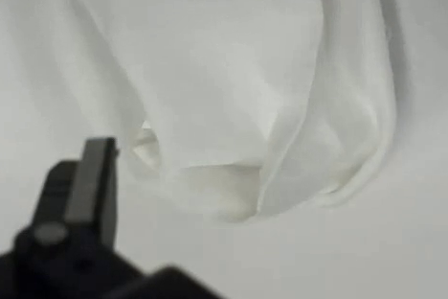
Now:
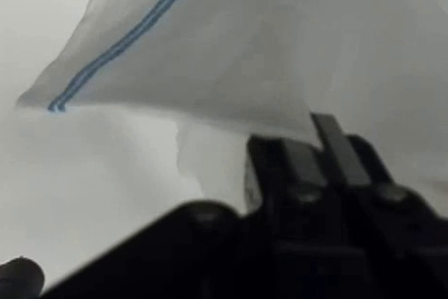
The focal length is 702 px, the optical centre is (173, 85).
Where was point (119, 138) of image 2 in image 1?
out of view
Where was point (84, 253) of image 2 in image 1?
out of view
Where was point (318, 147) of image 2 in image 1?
on the gripper
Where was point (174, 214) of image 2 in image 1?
on the gripper
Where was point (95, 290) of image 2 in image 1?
on the gripper
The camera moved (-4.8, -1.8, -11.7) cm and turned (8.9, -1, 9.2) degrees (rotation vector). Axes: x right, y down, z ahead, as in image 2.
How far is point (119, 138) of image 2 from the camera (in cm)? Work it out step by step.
In image 1: out of view, so can't triangulate
Depth by eye ≈ 55.4 cm
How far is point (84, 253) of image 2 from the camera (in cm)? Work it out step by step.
In image 1: out of view, so can't triangulate
Depth by eye ≈ 58.3 cm
